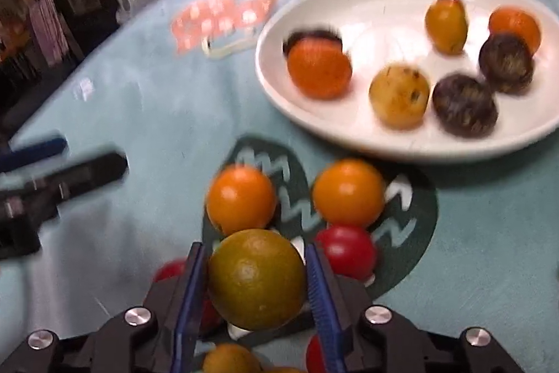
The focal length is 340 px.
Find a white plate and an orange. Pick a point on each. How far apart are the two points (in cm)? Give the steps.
White plate: pixel (375, 10), depth ≈ 29.6 cm
Orange: pixel (240, 200), depth ≈ 17.3 cm
Gap across the image ≈ 21.0 cm
Depth gap = 29.6 - 17.3 = 12.3 cm
Distance = √(gap across the image² + depth gap²) = √(21.0² + 12.3²) = 24.3 cm
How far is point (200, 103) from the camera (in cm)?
29.5
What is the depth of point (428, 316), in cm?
12.8
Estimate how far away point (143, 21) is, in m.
0.485
